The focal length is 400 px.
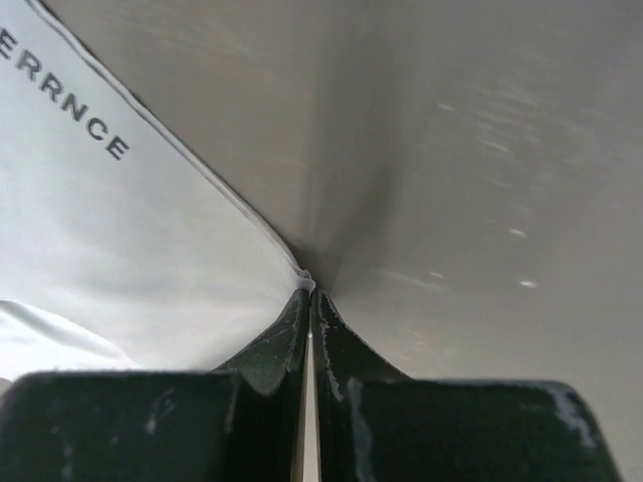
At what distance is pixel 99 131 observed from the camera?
132mm

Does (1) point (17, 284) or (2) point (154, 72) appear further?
(1) point (17, 284)

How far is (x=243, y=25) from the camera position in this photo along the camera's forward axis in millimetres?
106

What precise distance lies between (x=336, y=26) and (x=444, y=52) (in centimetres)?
2.9

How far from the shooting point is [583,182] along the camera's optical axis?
11.1 centimetres

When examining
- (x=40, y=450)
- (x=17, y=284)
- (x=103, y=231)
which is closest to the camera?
(x=40, y=450)

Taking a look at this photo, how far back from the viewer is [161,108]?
12.2 cm

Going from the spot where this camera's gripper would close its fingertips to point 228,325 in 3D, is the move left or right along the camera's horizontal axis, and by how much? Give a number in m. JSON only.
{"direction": "left", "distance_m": 0.037}

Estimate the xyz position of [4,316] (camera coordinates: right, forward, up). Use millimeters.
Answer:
(-157, 193, -36)

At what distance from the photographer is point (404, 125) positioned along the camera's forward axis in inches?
4.40

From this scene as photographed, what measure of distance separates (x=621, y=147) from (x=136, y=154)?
0.147 m

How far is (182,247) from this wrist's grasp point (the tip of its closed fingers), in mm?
54

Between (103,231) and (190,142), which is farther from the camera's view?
(103,231)

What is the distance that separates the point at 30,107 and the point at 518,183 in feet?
0.524

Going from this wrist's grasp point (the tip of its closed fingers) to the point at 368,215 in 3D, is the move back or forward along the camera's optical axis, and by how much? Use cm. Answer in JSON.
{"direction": "back", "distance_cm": 2.0}

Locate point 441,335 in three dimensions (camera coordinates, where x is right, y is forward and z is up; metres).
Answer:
(0.046, 0.150, -0.035)

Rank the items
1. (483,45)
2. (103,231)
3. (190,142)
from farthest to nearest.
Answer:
1. (103,231)
2. (190,142)
3. (483,45)

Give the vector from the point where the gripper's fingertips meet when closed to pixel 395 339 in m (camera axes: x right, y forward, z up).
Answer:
(0.033, 0.007, -0.018)

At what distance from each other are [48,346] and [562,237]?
0.238 metres

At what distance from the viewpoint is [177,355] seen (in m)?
0.187

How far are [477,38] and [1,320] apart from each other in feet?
0.786

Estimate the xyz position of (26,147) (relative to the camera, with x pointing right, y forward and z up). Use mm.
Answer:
(-106, 140, 35)

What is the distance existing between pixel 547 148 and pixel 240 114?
8.9 cm

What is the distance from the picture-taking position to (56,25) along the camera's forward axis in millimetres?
114

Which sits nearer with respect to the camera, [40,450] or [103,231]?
[40,450]

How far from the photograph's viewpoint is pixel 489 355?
0.151m

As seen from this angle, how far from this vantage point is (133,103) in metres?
0.123
